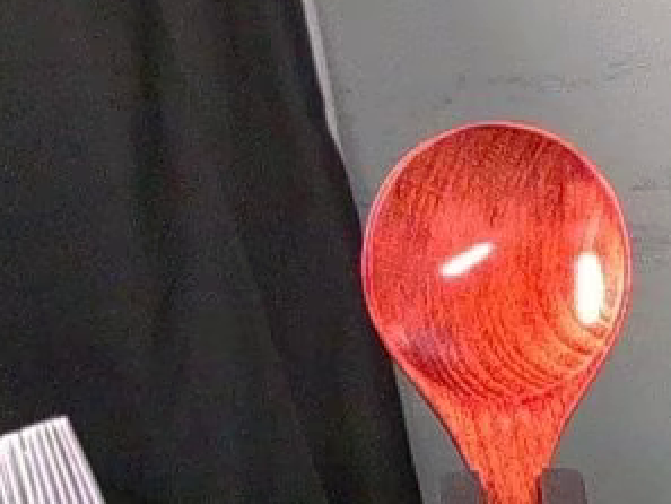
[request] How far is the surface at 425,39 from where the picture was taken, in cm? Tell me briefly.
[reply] I'd estimate 79.4 cm.
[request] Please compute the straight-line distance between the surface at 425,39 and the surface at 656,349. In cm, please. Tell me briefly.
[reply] Roughly 33.8 cm in a straight line.
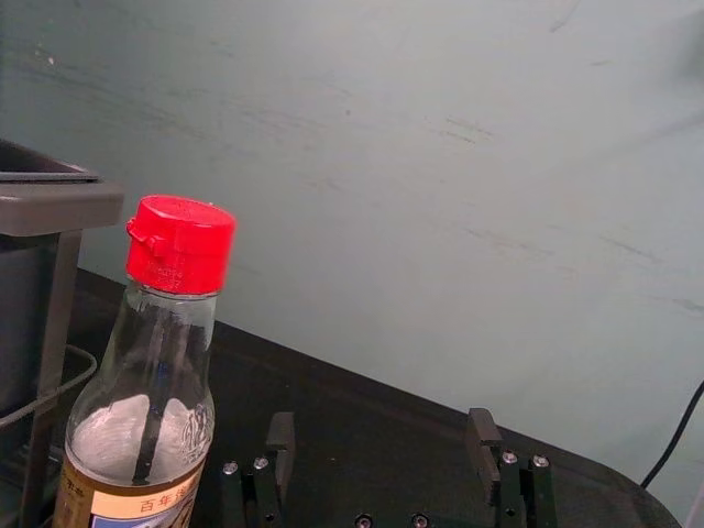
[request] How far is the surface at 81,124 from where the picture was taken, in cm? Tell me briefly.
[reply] I'd estimate 72.9 cm.
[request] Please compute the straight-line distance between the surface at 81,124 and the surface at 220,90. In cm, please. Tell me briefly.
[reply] Roughly 25.7 cm in a straight line.
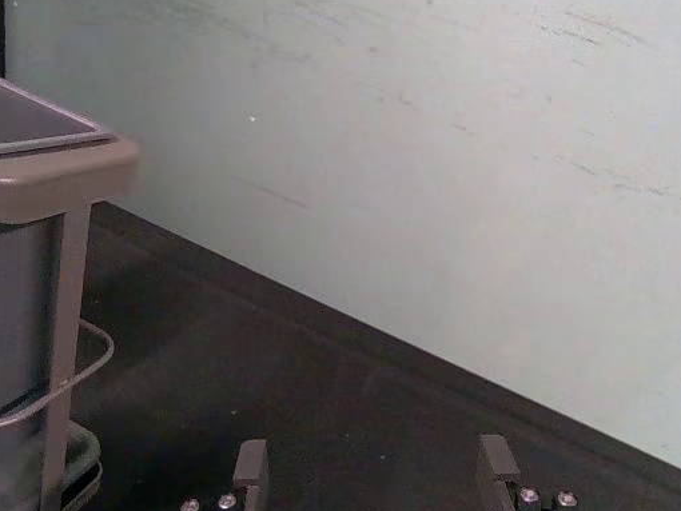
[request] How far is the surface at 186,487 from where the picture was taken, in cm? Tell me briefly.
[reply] I'd estimate 25.3 cm.
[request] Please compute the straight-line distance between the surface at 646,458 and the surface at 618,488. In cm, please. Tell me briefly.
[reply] Roughly 5.3 cm in a straight line.
